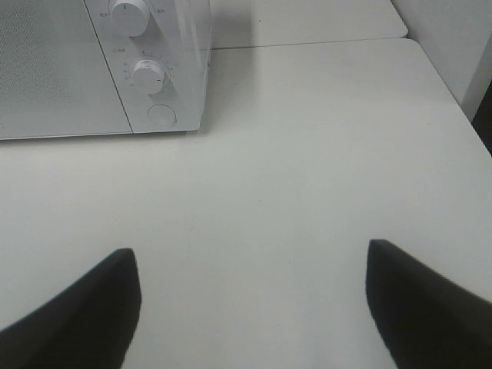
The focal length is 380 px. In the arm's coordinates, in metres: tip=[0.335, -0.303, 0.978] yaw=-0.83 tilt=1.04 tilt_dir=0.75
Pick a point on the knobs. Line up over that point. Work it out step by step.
Knobs: at (147, 74)
Going straight down, the gripper lands: below the image
Gap right in the image ≈ -0.108 m
Gap up in the image ≈ 0.310 m
Image right, in the arm's axes = (cos(yaw), sin(yaw)) = (cos(-0.83), sin(-0.83)) = (0.675, -0.738)
Image up, in the arm's axes = (-sin(yaw), cos(yaw)) = (0.738, 0.675)
Move = gap right * image right + gap up * image up = -0.108 * (0.675, -0.738) + 0.310 * (0.738, 0.675) = (0.156, 0.289) m
Target = tip + move = (0.335, -0.303) + (0.156, 0.289) = (0.491, -0.014) m
Length of the move = sqrt(0.156^2 + 0.289^2) = 0.328 m
Already lined up (within 0.02 m)? 0.328 >= 0.02, so no
